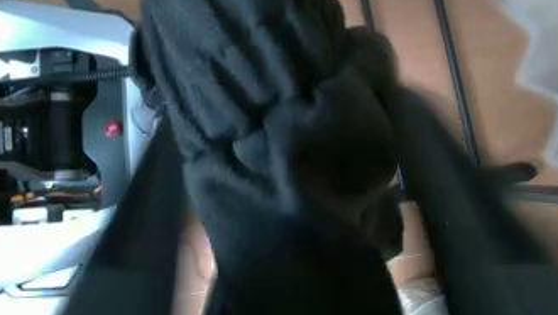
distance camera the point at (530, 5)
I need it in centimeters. Roughly 124.4 centimeters.
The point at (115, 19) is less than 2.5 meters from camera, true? Yes
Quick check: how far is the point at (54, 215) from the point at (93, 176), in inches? roughly 4.0 inches
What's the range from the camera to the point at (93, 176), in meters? Roughly 1.051 meters from the viewpoint.
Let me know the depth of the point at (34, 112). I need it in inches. Around 41.0 inches.
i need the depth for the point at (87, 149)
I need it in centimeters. The camera is 104.0 centimeters from the point at (87, 149).
